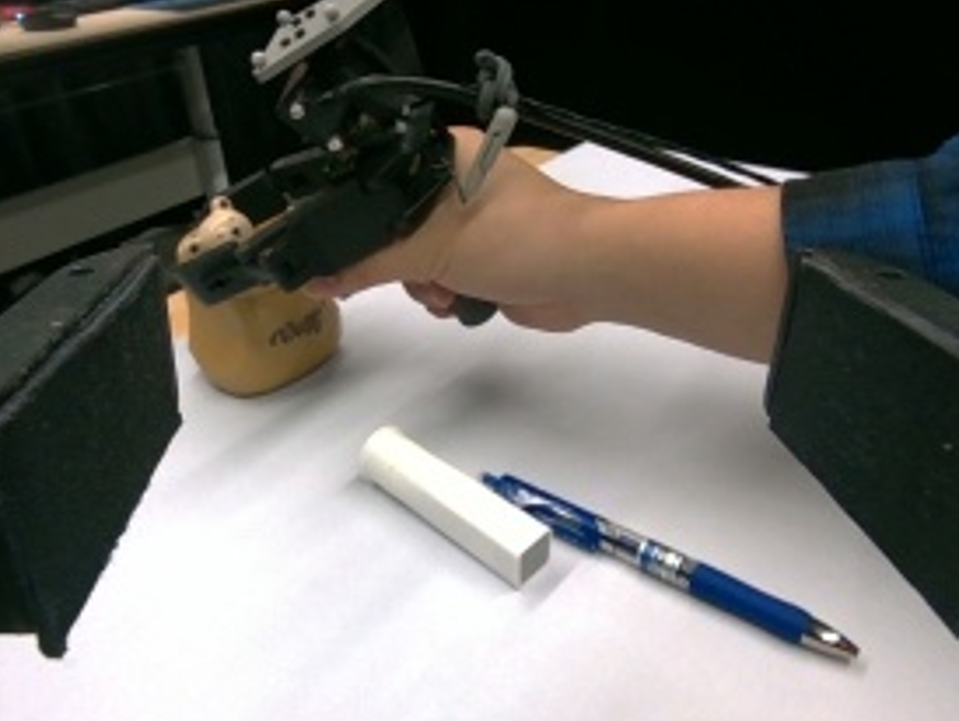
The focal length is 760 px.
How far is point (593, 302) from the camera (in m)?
0.316
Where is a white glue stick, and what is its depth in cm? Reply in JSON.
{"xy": [502, 537], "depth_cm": 28.4}
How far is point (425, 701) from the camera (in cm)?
25.0
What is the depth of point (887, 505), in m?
0.086
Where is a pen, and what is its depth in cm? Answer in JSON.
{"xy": [579, 526], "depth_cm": 29.9}
